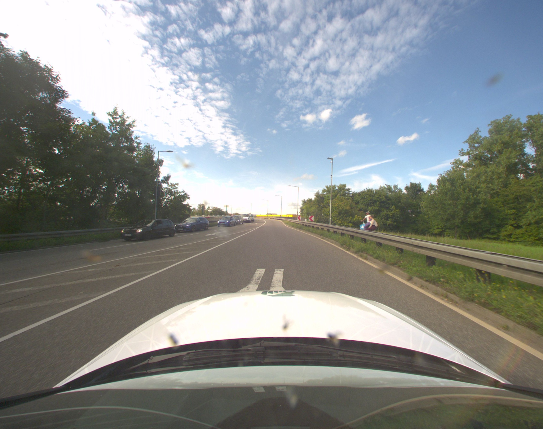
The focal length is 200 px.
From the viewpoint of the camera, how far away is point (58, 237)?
11.8 m

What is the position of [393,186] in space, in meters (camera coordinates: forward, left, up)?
(50.12, -29.06, 6.60)

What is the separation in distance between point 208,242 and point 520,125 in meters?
11.8

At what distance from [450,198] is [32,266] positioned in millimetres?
49708

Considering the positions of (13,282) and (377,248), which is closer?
(13,282)

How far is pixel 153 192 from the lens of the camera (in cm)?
2589

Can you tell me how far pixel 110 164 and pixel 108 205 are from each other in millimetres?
4303

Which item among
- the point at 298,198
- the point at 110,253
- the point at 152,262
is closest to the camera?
the point at 152,262

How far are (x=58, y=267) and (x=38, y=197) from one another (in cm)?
2210

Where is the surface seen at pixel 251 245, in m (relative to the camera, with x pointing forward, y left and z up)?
(10.11, 1.16, -1.59)

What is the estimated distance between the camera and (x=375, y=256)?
657cm

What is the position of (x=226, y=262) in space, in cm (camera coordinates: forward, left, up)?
(661, 159, -156)

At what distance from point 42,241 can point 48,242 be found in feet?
0.70

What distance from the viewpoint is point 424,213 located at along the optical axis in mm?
47685

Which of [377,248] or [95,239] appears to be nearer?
[377,248]

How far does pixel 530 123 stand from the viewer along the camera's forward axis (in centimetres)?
302

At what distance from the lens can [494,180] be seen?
4267cm

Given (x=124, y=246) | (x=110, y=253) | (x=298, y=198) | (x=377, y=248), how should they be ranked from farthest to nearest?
(x=298, y=198) → (x=124, y=246) → (x=110, y=253) → (x=377, y=248)

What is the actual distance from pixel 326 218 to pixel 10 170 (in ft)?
110

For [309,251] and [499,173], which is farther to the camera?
[499,173]

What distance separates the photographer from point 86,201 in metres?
19.4

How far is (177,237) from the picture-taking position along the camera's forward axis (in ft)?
49.8

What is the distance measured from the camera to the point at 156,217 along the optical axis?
2463 cm
